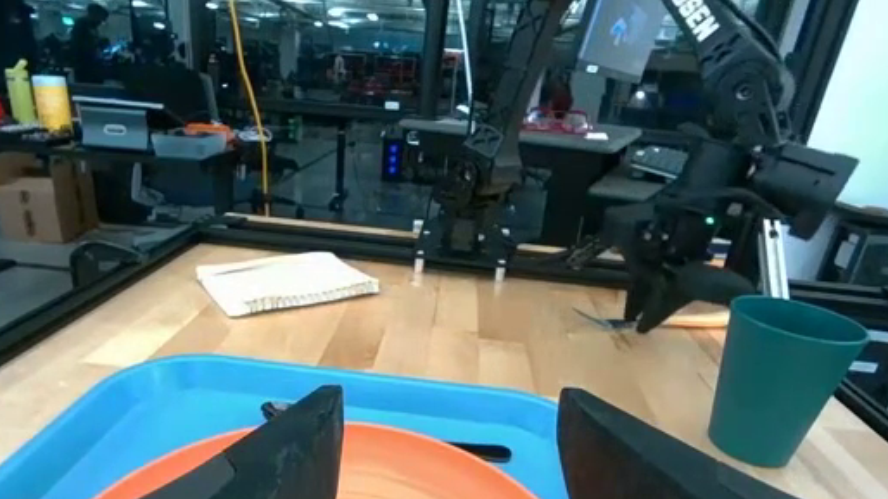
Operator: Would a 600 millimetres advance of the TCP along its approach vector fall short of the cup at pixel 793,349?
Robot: nope
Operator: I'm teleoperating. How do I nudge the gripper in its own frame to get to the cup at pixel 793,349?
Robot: right 255 millimetres, down 95 millimetres, forward 245 millimetres
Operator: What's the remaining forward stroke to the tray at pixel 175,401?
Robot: 274 millimetres
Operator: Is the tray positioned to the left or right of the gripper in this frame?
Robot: left
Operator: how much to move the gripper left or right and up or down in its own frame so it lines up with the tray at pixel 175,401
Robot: left 178 millimetres, down 150 millimetres
